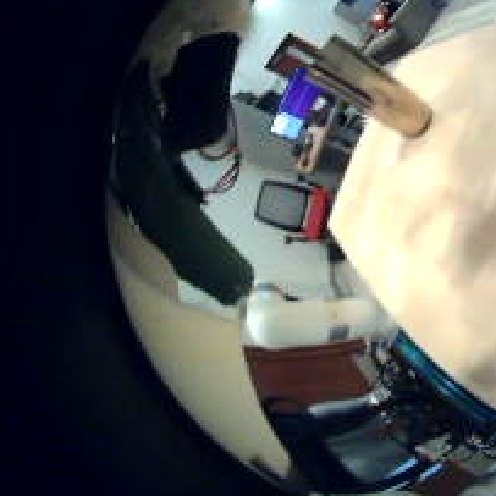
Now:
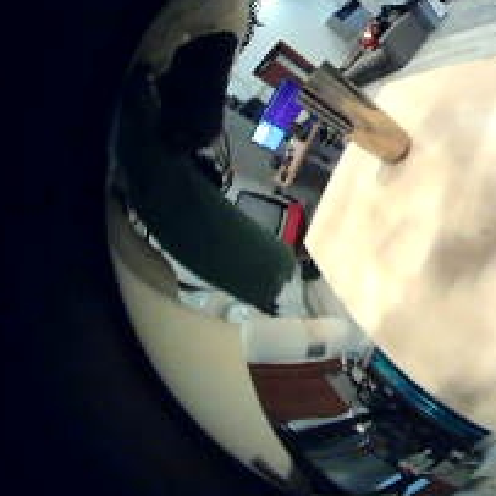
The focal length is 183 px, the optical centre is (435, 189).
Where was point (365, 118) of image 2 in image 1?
[384, 92]
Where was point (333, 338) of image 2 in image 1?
[357, 320]
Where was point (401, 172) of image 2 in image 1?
[424, 146]
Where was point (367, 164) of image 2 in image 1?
[388, 141]
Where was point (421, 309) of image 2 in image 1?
[446, 286]
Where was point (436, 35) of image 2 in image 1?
[448, 11]
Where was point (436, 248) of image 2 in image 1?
[462, 224]
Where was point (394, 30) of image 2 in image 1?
[405, 9]
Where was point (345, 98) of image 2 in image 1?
[364, 75]
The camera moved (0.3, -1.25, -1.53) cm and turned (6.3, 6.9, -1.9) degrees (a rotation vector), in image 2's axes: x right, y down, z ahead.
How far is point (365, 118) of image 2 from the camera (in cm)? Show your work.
In image 1: (384, 92)
Lens distortion: too large to triangulate
Depth by eye ≈ 35.7 cm
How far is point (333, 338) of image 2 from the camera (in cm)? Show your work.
In image 1: (357, 320)
Lens distortion: too large to triangulate
Depth by eye ≈ 29.5 cm
